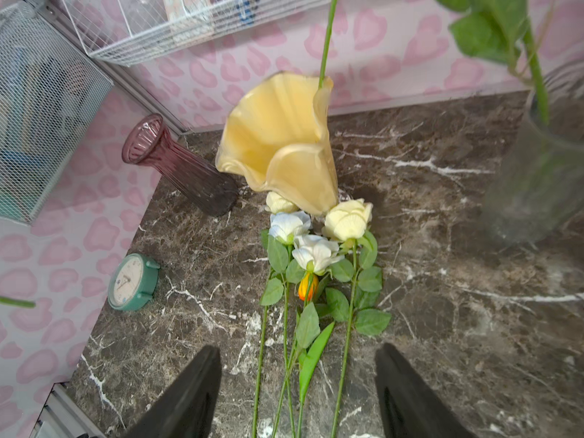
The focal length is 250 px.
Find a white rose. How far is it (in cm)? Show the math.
Location: (314, 253)
Edge pixels: (295, 247), (336, 262)
Apparent span = √((336 − 295)² + (262 − 247)²) = 44 px
True span ≈ 7.0 cm
Depth = focal length × true span / apparent span = 250 × 7.0 / 44 = 39.8 cm
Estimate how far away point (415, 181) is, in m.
0.411
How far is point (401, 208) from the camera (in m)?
0.406
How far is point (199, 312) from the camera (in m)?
0.506
